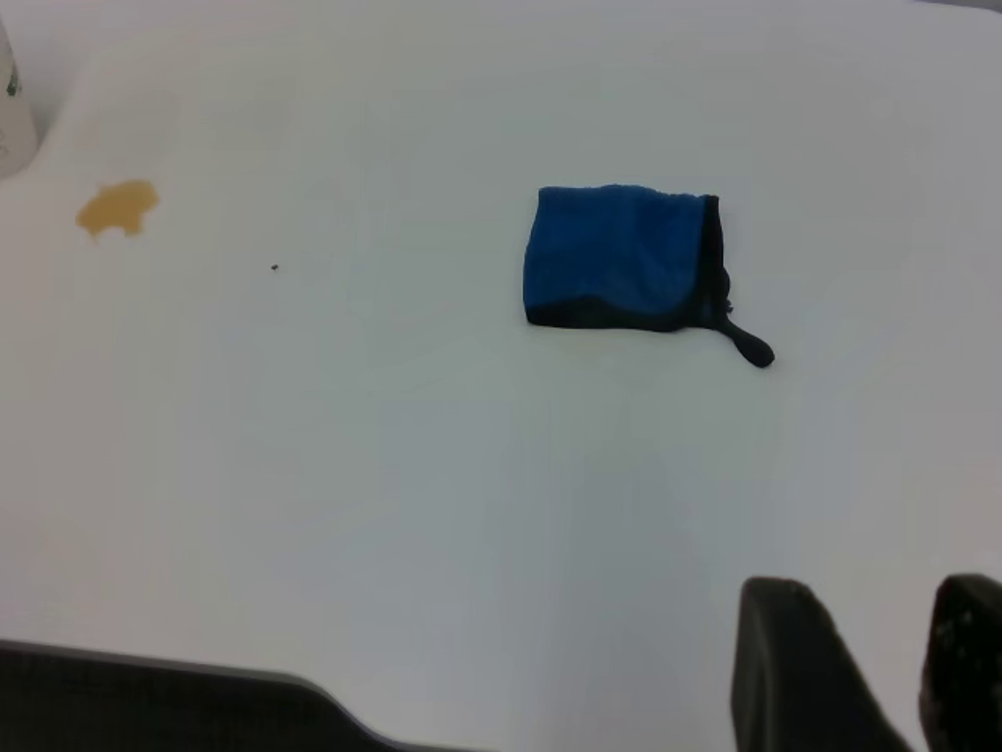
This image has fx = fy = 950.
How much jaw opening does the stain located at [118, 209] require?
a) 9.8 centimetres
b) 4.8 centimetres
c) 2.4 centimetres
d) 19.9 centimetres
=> b
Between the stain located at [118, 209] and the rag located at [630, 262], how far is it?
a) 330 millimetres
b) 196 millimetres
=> a
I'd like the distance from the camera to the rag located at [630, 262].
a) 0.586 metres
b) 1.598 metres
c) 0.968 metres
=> a
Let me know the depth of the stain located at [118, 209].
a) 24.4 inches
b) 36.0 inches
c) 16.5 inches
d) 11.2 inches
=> a
